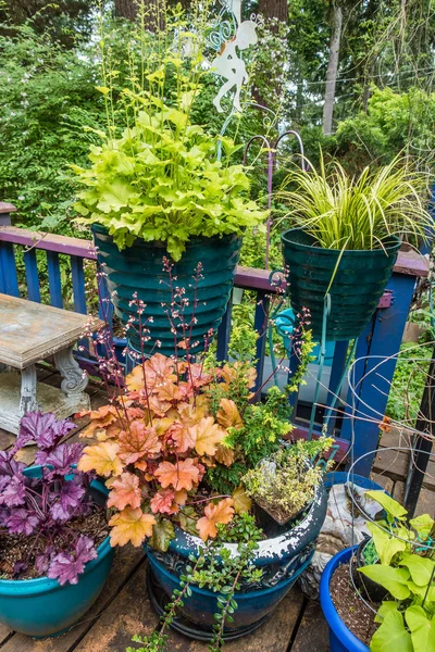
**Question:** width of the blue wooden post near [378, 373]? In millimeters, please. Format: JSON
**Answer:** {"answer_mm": 117}

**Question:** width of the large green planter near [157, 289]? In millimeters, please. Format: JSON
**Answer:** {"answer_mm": 352}

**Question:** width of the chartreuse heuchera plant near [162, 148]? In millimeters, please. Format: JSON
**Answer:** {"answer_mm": 434}

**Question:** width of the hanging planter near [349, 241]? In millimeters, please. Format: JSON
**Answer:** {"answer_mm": 311}

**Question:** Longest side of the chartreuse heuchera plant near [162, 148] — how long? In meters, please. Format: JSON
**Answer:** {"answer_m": 0.690}

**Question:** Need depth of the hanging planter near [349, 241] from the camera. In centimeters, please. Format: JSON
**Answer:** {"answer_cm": 148.4}

